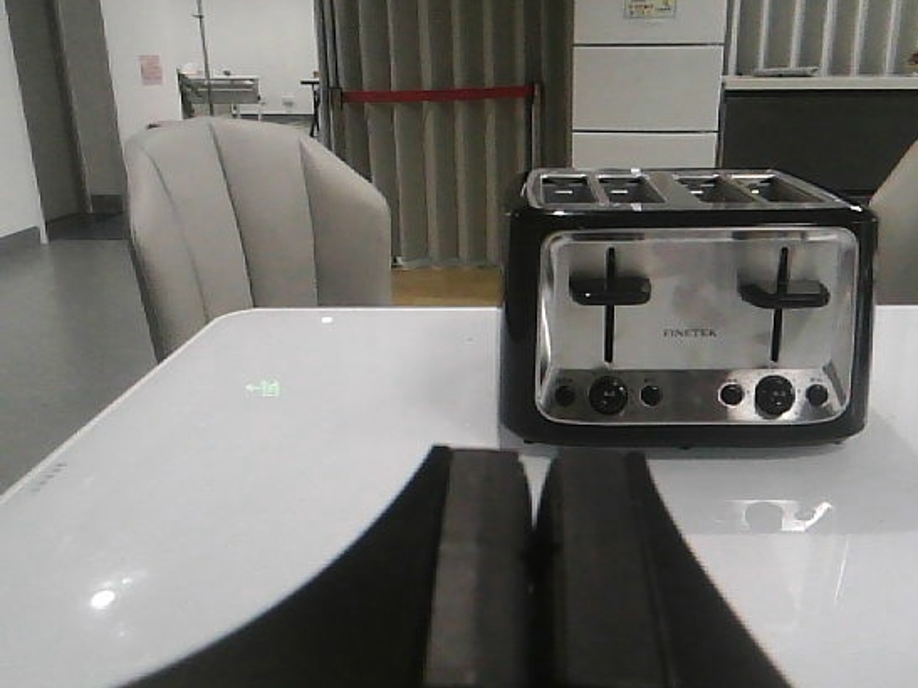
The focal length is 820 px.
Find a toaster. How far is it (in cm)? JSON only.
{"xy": [688, 307], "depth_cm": 56.1}
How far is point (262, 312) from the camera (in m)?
0.92
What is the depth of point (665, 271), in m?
0.55
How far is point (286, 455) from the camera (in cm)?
59.0
